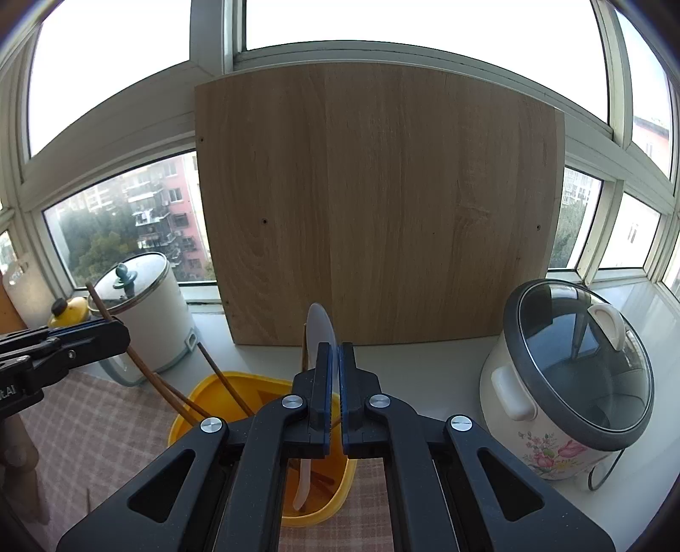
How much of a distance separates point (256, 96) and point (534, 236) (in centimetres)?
44.7

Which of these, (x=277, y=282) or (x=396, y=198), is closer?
(x=396, y=198)

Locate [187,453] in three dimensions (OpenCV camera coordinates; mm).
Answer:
(-42, 48, 53)

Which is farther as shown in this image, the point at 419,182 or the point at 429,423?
the point at 419,182

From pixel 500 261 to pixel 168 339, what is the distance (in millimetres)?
536

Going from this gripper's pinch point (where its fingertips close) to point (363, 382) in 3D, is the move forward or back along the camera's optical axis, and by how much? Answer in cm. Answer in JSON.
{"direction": "back", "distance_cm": 3.6}

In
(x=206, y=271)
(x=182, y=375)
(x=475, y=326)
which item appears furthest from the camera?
(x=206, y=271)

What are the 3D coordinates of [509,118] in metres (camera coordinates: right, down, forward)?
(0.242, -0.227, 0.248)

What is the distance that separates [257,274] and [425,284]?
242 mm

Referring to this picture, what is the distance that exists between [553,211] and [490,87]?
0.716 ft

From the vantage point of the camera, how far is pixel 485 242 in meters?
0.33

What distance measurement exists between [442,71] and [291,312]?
40.3cm

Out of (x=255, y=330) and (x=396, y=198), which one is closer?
(x=396, y=198)

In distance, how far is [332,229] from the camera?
33.1 centimetres

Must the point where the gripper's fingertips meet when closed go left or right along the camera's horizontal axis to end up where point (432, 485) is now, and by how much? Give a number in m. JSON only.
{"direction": "right", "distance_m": 0.021}

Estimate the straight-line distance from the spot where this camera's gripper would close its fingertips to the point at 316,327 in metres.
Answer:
0.02

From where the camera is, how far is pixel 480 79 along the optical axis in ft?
0.74

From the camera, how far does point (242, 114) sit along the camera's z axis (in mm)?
261

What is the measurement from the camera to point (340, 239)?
0.34m

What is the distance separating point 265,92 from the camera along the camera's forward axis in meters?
0.25

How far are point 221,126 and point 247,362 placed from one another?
1.147ft

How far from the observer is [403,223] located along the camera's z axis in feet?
1.07

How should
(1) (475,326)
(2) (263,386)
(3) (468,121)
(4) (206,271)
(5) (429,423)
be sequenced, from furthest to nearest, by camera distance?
(4) (206,271) > (1) (475,326) > (3) (468,121) > (2) (263,386) > (5) (429,423)

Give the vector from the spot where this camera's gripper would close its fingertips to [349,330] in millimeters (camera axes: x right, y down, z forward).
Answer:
(21, 39, 274)

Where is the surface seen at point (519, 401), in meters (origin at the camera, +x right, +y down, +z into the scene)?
(0.174, 0.112, 0.182)

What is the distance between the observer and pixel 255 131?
0.27m

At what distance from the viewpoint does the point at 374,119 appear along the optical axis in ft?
0.87
